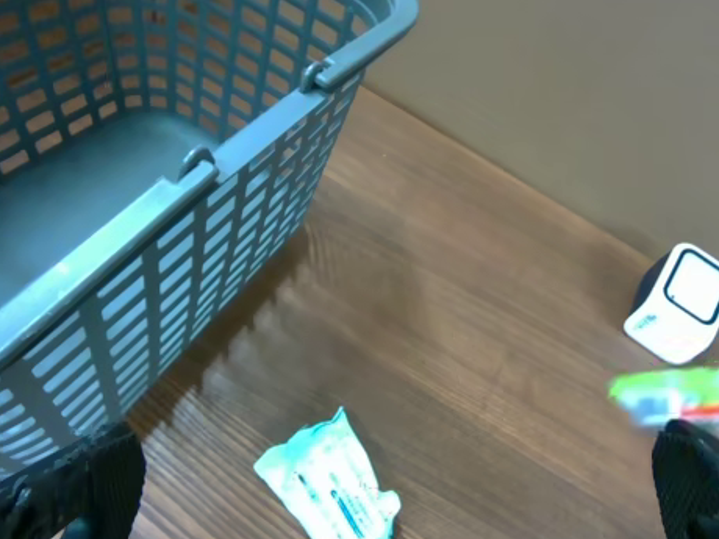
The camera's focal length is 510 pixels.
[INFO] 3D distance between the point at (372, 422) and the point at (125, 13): 440 mm
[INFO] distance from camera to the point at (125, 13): 482 mm
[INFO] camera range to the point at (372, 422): 469 mm
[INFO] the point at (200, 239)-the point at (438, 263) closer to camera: the point at (200, 239)
